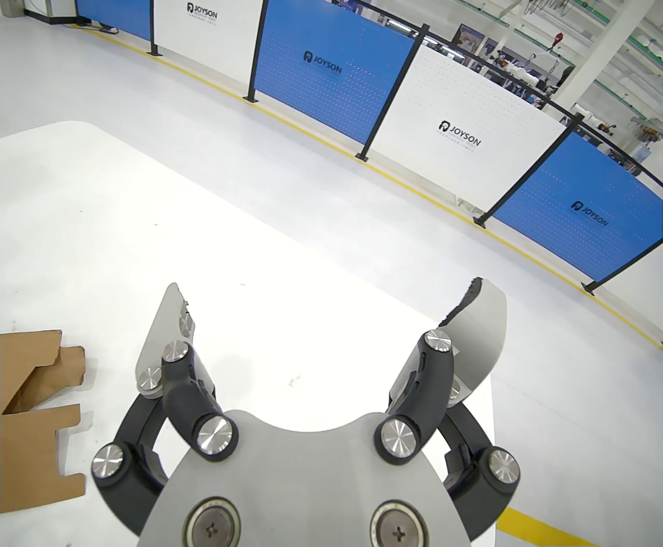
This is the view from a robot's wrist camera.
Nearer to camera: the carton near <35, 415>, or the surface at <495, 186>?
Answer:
The carton near <35, 415>
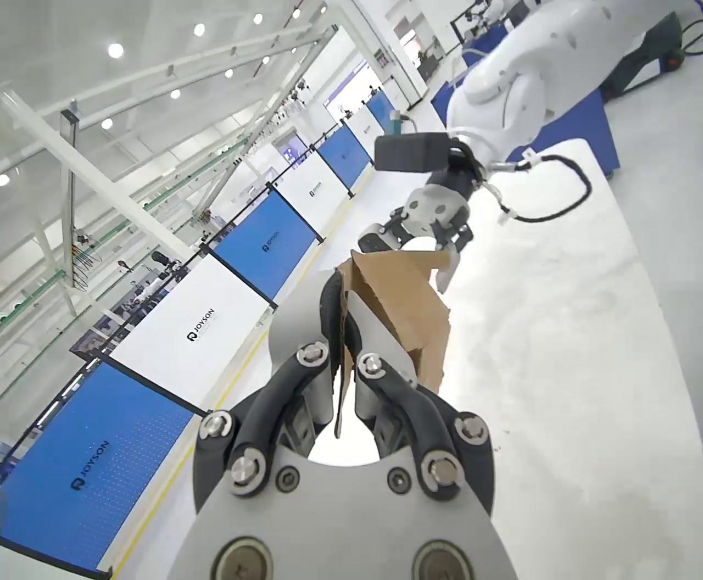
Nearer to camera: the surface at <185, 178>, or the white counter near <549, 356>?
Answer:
The white counter near <549, 356>
